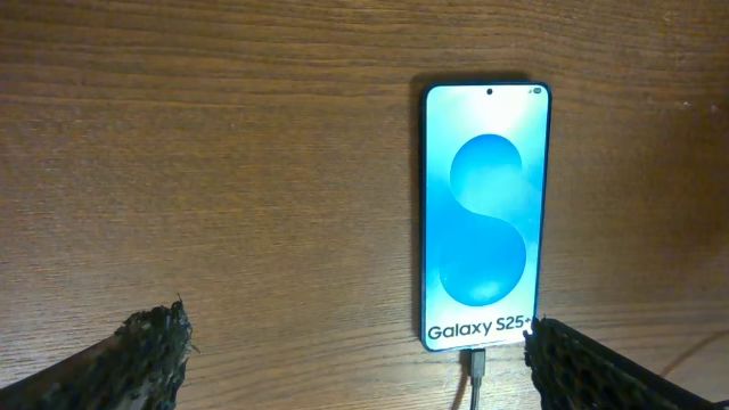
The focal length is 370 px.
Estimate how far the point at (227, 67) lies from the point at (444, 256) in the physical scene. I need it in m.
around 0.153 metres
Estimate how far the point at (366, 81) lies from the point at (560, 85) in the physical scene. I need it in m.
around 0.117 metres
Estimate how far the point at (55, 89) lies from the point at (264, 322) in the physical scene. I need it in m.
around 0.153 metres
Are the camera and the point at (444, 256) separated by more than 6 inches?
yes
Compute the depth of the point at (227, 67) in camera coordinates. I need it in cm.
around 18.1 centimetres
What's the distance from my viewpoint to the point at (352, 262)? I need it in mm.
around 213 millimetres
